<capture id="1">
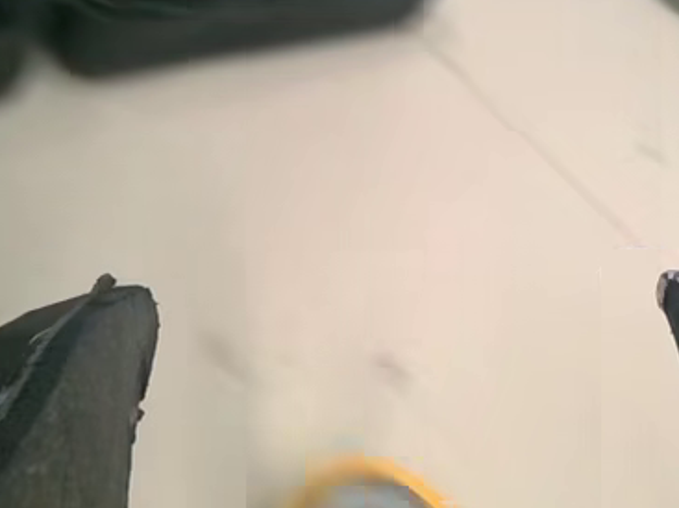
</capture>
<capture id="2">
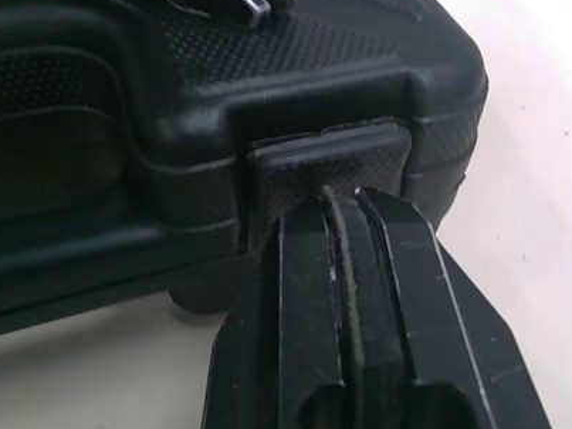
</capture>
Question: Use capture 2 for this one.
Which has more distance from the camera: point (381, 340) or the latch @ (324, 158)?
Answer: latch @ (324, 158)

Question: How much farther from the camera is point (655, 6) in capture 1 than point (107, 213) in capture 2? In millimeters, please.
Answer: 389

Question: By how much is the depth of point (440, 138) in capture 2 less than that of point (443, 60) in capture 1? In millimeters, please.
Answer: 238

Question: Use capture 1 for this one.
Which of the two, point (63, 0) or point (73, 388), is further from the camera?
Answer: point (63, 0)

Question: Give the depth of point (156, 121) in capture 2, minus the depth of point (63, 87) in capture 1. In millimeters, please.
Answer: -152

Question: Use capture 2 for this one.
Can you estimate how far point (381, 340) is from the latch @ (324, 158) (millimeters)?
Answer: 40

